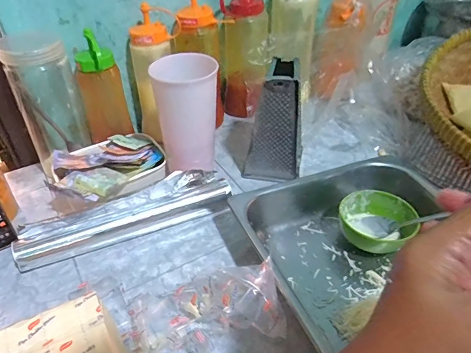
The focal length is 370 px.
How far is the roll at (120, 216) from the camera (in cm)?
52.9
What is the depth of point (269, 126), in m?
0.532
